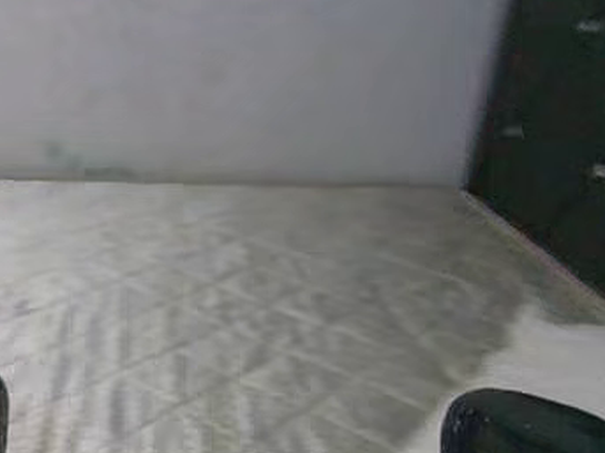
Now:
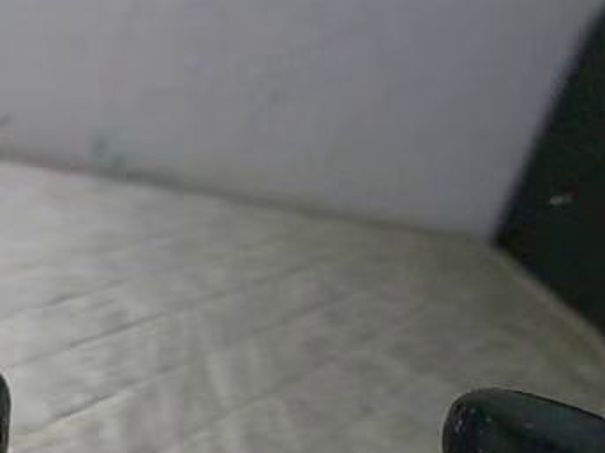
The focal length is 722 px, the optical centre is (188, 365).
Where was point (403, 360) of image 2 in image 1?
[315, 311]
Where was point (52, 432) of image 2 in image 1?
out of view
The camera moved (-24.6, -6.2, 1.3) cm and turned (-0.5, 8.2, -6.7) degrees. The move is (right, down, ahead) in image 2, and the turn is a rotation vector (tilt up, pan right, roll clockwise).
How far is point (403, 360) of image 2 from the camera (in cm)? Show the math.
Same point in image 1: (315, 311)
Lens distortion: small
Without the rotation = (315, 311) rotated by (0.5, -8.2, 6.7) degrees = (216, 315)
Parallax in x = 216 - 403 = -187 px
Pixels from centre = 216 - 188 = 28 px
Depth = (focal length * move right - pixels from centre * move ahead) / parallax = (722 * (-24.6) - 28 * 1.3) / (-187) = (-17761.2 - 36.4) / (-187) = -17797.6 / (-187) = 95.2 cm
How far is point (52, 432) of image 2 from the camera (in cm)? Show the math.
Same point in image 1: out of view, so can't triangulate
Depth by eye ≈ 68.0 cm
